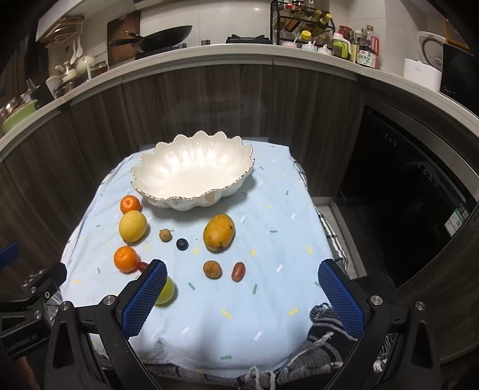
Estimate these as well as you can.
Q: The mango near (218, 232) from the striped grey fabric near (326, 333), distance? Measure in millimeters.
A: 216 millimeters
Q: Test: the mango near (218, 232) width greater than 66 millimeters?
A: no
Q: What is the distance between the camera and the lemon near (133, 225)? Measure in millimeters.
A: 287 millimeters
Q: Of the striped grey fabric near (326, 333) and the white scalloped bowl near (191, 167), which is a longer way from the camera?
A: the white scalloped bowl
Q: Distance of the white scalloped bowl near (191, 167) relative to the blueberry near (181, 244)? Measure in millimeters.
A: 248 millimeters
